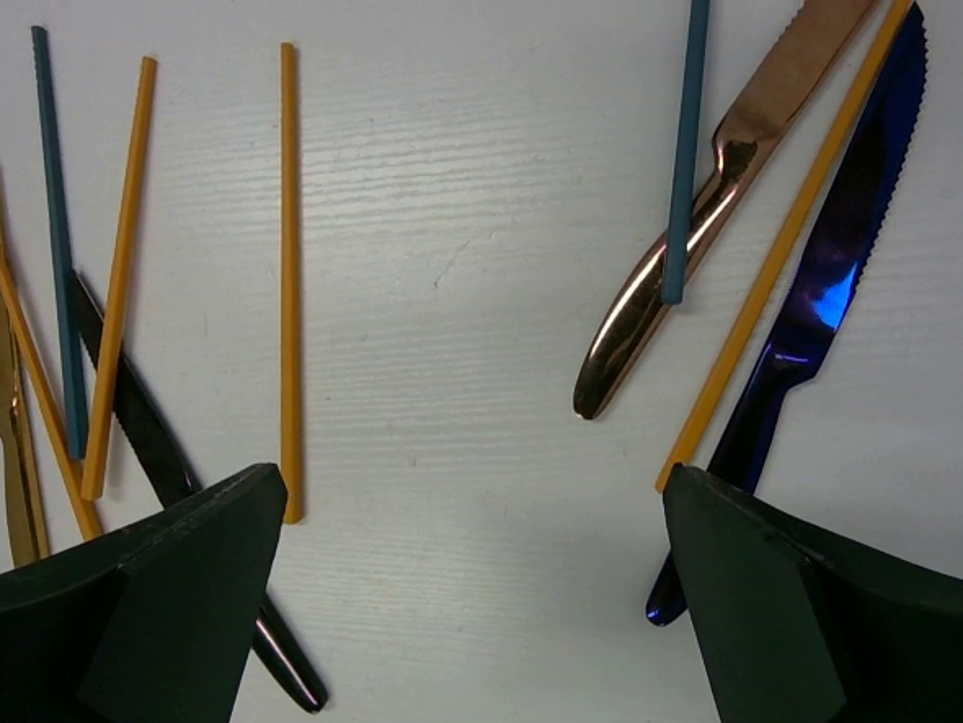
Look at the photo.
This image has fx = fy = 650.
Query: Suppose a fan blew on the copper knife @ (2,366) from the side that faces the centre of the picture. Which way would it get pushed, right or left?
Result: left
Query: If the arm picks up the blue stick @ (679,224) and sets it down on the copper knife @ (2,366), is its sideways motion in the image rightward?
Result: no
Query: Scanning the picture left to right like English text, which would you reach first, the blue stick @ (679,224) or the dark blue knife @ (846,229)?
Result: the blue stick
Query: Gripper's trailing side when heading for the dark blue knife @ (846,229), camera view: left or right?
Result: left
